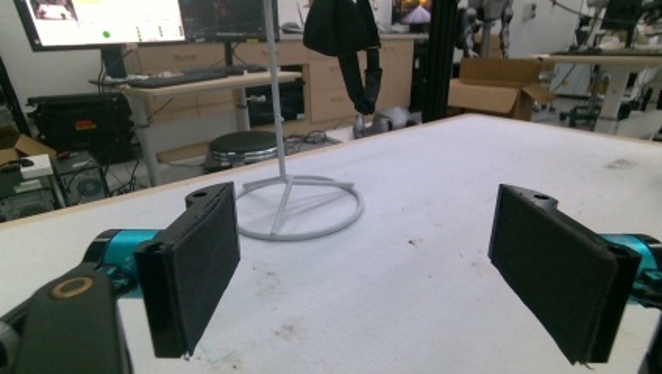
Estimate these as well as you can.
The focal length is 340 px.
Input: What depth would a depth sensor at the camera report for the spot at <311, 226>?
A: 3.6 inches
B: 6.6 inches
C: 12.0 inches
Output: C: 12.0 inches
Input: Let me know the depth of the spot at <67, 192>.
A: 24.9 inches
B: 119.0 inches
C: 11.4 inches
D: 54.4 inches
Output: D: 54.4 inches
Input: How far away from the viewer does the spot at <19, 136> sit?
A: 82.4 inches
B: 159.6 inches
Output: A: 82.4 inches
